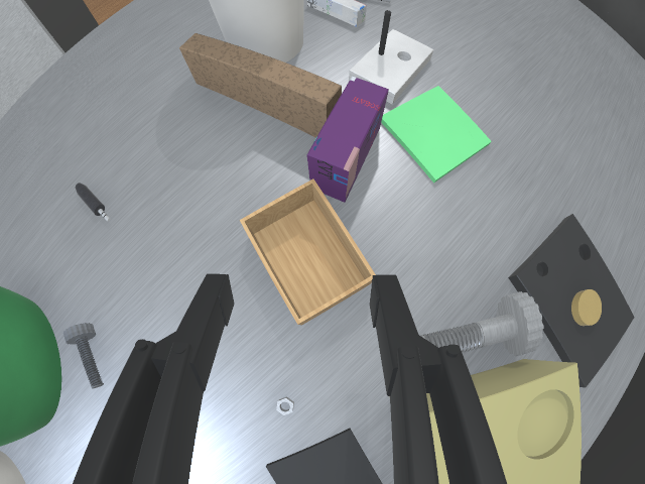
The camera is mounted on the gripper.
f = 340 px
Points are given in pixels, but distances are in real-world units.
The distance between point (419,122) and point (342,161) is 9.3 centimetres.
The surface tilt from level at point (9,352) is 88 deg.
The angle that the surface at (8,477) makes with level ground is 86 deg.
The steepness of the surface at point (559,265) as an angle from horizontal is 0 deg.
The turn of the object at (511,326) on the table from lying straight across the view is 8 deg.
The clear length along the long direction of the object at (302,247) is 6.3 centimetres.
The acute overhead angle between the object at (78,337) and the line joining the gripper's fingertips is 62 deg.
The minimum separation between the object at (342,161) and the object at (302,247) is 0.4 centimetres.
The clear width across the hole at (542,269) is 1.0 centimetres.
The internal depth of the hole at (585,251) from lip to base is 0.9 centimetres.
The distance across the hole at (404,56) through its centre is 1.2 centimetres.
